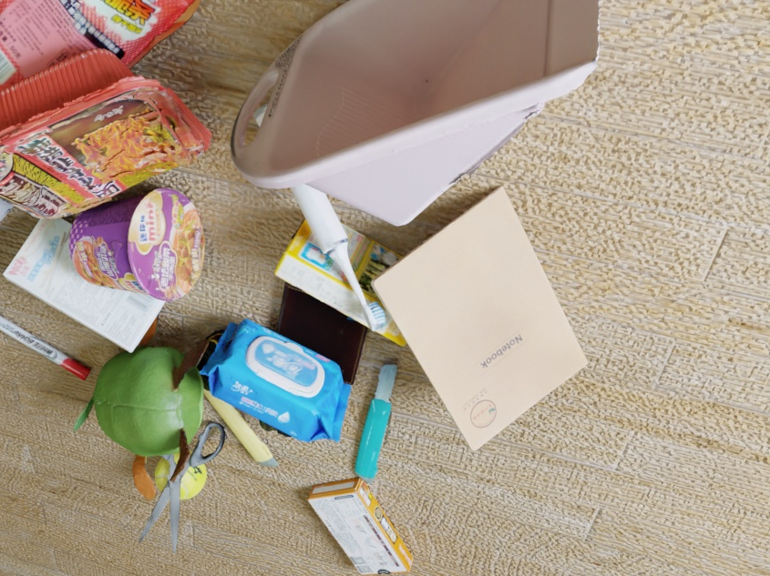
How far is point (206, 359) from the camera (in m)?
0.93
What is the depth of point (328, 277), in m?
0.77
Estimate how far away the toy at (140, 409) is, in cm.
94.0
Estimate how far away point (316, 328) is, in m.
0.88
